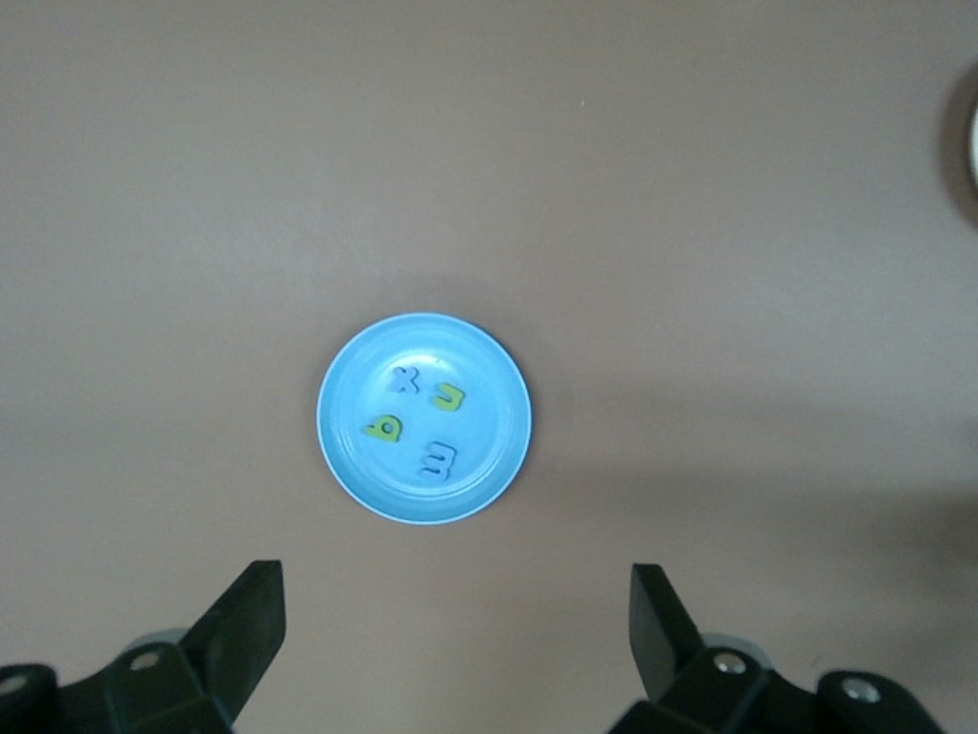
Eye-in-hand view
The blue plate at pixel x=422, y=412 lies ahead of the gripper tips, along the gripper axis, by 408 millimetres.
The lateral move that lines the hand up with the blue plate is 59 millimetres left.
